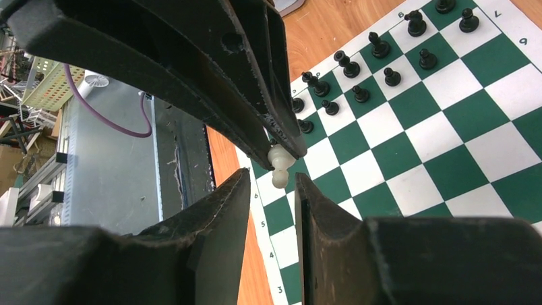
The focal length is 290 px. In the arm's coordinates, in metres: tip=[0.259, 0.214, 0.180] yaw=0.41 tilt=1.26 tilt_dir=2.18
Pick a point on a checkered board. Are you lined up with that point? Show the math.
Checkered board: at (451, 148)
Where the gripper would land if lowered straight down: (369, 206)
Gap right in the picture ≈ 0.077 m
Gap up in the picture ≈ 0.045 m
Picture right, in the arm's axes = (cos(yaw), sin(yaw)) = (cos(0.41), sin(0.41)) = (0.917, 0.399)
Picture up, in the arm's axes = (-sin(yaw), cos(yaw)) = (-0.399, 0.917)
Move = gap right × picture right + gap up × picture up = 0.077 × (0.917, 0.399) + 0.045 × (-0.399, 0.917) = (0.053, 0.072) m
Goal = tip + move = (0.259, 0.214) + (0.053, 0.072) = (0.312, 0.286) m
Distance to move = √(0.053² + 0.072²) = 0.089 m
Lined up (within 0.02 m)? 0.089 ≥ 0.02, so no
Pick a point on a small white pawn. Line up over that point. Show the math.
Small white pawn: at (280, 158)
Where the gripper would land if lowered straight down: (369, 206)
Gap right in the picture ≈ 0.002 m
Gap up in the picture ≈ 0.010 m
Picture right, in the arm's axes = (cos(yaw), sin(yaw)) = (cos(0.41), sin(0.41)) = (0.917, 0.399)
Picture up, in the arm's axes = (-sin(yaw), cos(yaw)) = (-0.399, 0.917)
Move = gap right × picture right + gap up × picture up = 0.002 × (0.917, 0.399) + 0.010 × (-0.399, 0.917) = (-0.002, 0.010) m
Goal = tip + move = (0.259, 0.214) + (-0.002, 0.010) = (0.257, 0.224) m
Distance to move = √((-0.002)² + 0.010²) = 0.010 m
Lined up already (within 0.02 m)? 0.010 < 0.02, so yes
